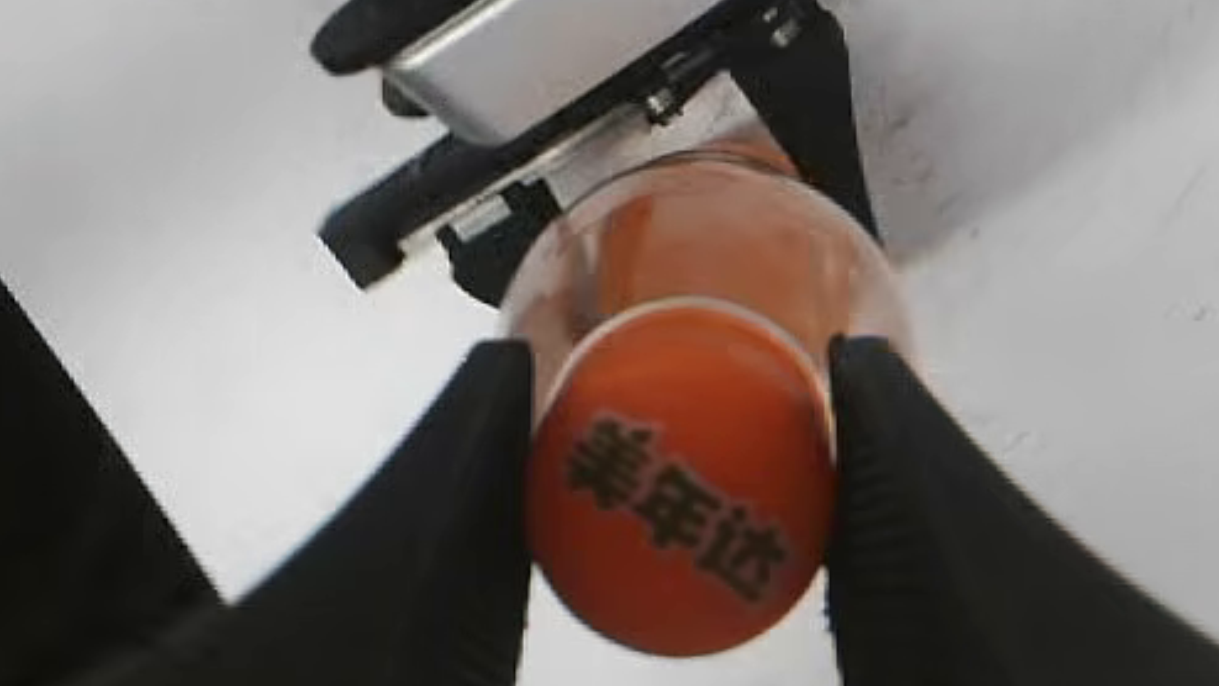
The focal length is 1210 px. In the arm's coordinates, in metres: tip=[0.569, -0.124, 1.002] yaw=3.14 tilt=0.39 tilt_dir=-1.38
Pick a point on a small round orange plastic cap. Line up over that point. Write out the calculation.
Small round orange plastic cap: pixel (679, 494)
Where the gripper would land: (685, 444)
Error right in the image ≈ 0.001 m
Error up in the image ≈ 0.001 m
Image right, in the arm's axes = (cos(yaw), sin(yaw)) = (cos(3.14), sin(3.14)) = (-1.000, 0.002)
Image up, in the arm's axes = (-sin(yaw), cos(yaw)) = (-0.002, -1.000)
Move = error right × image right + error up × image up = 0.001 × (-1.000, 0.002) + 0.001 × (-0.002, -1.000) = (-0.001, -0.001) m
Goal = tip + move = (0.569, -0.124) + (-0.001, -0.001) = (0.568, -0.125) m
Length of the move = √((-0.001)² + (-0.001)²) = 0.001 m
Lined up before the move (within 0.02 m)? 0.001 < 0.02, so yes
